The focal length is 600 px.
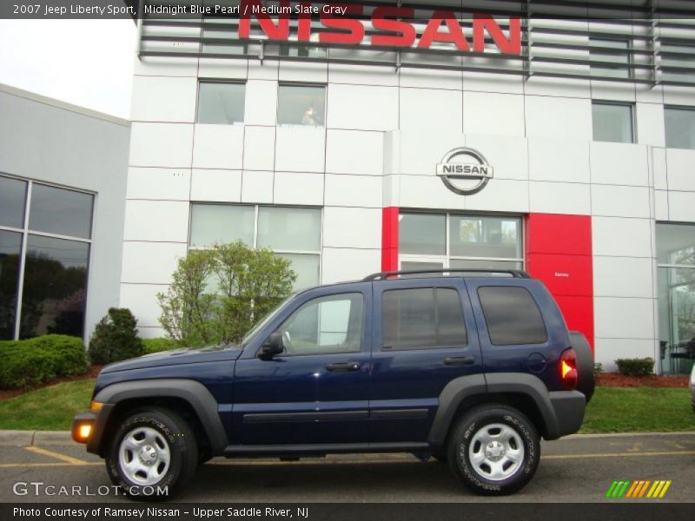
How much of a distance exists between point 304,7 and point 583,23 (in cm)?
695

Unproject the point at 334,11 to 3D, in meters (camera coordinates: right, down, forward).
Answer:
(-0.30, -5.98, 14.43)

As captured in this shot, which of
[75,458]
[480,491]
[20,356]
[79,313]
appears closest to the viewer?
[480,491]

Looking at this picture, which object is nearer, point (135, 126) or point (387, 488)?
point (387, 488)

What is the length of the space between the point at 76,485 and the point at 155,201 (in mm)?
8826

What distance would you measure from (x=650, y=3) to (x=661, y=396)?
10070mm

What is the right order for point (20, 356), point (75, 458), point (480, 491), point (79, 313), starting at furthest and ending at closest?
point (79, 313) > point (20, 356) > point (75, 458) > point (480, 491)

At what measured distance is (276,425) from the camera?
4.93m

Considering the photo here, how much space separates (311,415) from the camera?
4926 mm

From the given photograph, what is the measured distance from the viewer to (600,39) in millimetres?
15039

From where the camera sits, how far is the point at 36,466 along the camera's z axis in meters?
6.41

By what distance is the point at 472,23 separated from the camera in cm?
1463

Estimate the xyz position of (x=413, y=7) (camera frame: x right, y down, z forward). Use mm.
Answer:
(1624, -6188, 14680)

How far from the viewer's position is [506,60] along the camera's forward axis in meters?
14.6

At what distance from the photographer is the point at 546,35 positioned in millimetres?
14852

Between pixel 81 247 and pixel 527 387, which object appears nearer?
pixel 527 387

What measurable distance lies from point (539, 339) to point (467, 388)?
800mm

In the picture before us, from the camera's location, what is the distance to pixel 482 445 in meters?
5.05

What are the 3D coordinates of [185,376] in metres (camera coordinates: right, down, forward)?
(-1.35, 0.97, 5.02)

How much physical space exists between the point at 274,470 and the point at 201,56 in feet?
35.0

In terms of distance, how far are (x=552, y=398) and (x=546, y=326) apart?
24.4 inches

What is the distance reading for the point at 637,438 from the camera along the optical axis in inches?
308

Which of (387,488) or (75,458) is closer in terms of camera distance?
(387,488)
